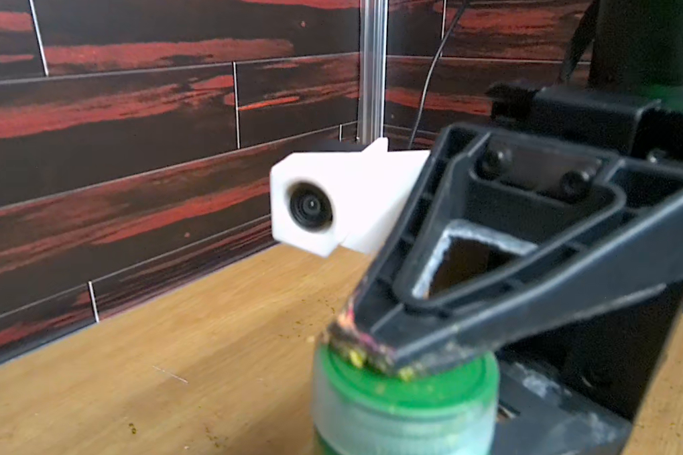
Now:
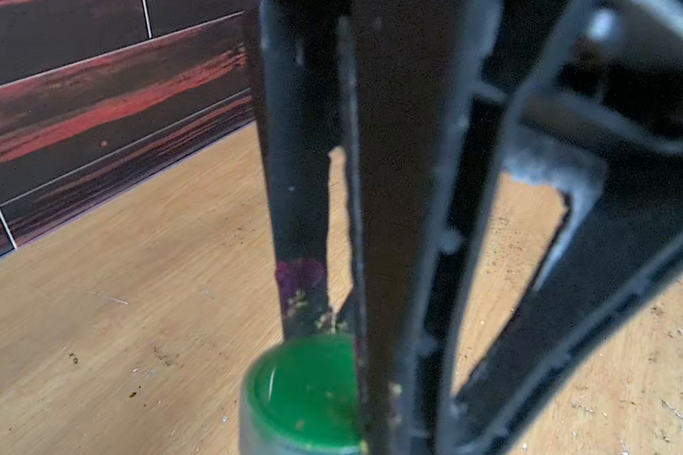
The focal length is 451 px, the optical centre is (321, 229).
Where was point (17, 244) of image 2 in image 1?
[100, 317]
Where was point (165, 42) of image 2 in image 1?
[249, 153]
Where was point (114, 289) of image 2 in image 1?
[177, 367]
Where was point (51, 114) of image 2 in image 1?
[148, 206]
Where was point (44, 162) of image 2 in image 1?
[134, 247]
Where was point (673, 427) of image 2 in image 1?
out of view
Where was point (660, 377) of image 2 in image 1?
out of view
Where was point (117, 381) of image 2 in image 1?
out of view
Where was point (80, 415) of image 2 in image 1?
out of view
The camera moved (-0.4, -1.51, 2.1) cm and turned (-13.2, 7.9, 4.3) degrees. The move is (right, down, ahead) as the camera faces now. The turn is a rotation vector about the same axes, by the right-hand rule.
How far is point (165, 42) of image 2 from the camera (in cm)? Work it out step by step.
Match in image 1: (249, 153)
Lens distortion: small, but non-square pixels can throw off triangulation
Estimated depth: about 57.1 cm
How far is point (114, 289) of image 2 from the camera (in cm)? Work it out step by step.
Match in image 1: (177, 367)
Lens distortion: small, but non-square pixels can throw off triangulation
Estimated depth: about 43.1 cm
